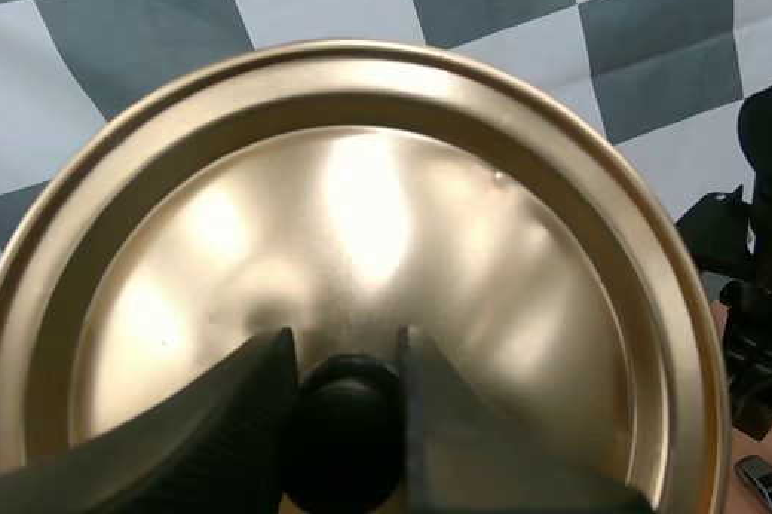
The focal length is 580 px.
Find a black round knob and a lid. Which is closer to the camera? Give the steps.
Black round knob: at (342, 438), depth ≈ 11.0 cm
Lid: at (345, 193), depth ≈ 14.9 cm
Comparison: 11.0 < 14.9
Answer: black round knob
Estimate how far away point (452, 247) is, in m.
0.147
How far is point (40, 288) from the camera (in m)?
0.137
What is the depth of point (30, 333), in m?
0.136
